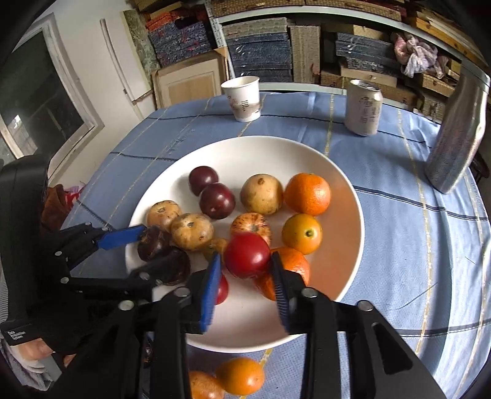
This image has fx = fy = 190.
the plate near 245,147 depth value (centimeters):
26
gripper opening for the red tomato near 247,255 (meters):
0.03
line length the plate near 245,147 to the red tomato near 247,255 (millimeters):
180
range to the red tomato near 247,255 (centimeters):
12
